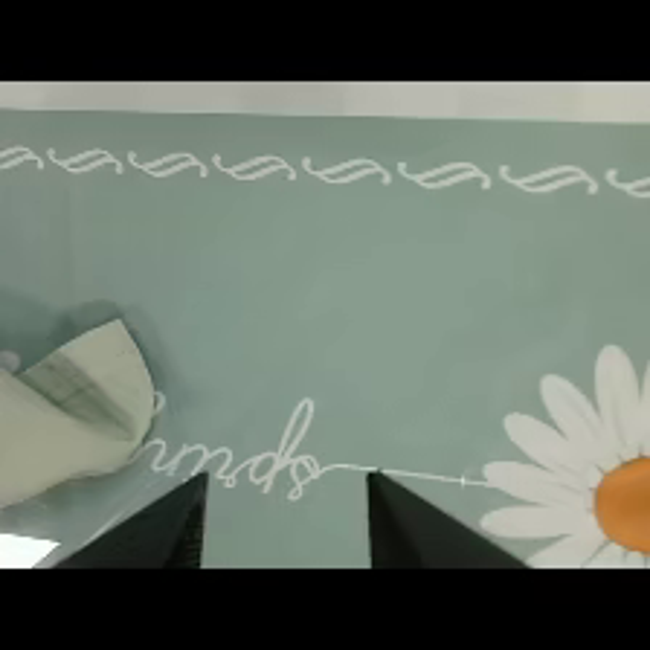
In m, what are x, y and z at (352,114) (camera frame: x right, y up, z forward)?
(0.026, 0.090, 0.243)

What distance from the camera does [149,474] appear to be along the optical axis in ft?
0.956

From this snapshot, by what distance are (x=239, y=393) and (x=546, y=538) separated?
0.436 feet

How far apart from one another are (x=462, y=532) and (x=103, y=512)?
0.197 metres

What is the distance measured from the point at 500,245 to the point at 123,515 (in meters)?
0.195

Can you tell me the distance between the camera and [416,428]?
260 millimetres

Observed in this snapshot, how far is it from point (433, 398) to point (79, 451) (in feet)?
0.487

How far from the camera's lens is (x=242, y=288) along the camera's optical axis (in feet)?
0.872

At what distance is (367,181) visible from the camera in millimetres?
246

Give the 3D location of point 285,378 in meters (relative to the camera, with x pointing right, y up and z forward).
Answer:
(0.002, -0.007, 0.269)

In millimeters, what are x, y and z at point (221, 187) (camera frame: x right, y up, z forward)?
(-23, 68, 259)

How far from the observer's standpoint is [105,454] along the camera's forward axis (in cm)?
28.8

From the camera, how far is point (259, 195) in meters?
0.256

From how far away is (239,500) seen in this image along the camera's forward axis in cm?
28.4

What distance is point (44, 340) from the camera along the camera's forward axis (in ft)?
0.954

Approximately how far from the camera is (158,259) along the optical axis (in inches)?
10.68

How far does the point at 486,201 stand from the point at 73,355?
7.05 inches

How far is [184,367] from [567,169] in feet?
0.534
